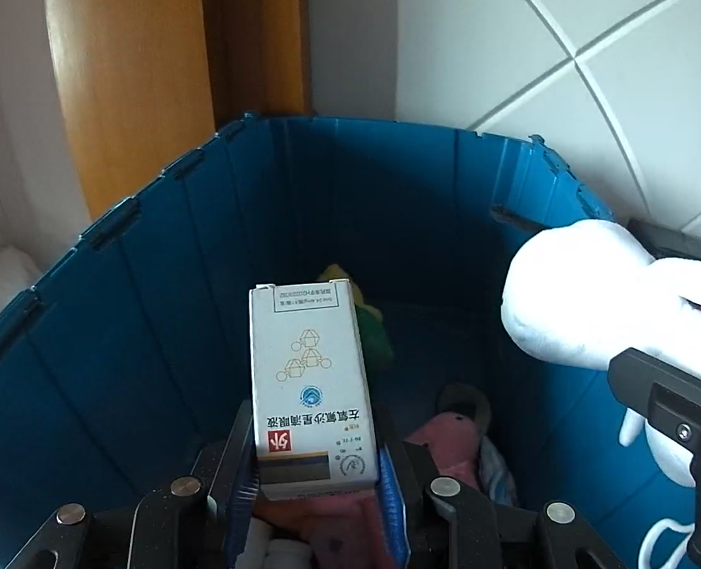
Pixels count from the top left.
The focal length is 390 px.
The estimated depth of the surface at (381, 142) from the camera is 51.6 centimeters.
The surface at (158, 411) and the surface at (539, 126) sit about 68.5 centimeters from each other.
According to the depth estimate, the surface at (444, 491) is 7.5 centimeters from the camera.
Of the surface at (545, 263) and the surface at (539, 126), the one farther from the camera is the surface at (539, 126).
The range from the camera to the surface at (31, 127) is 70.1 centimeters.
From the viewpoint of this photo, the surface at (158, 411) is 29.1 centimeters away.
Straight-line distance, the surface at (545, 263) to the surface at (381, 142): 42.5 centimeters.
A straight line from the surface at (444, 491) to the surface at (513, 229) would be 48.6 centimeters long.
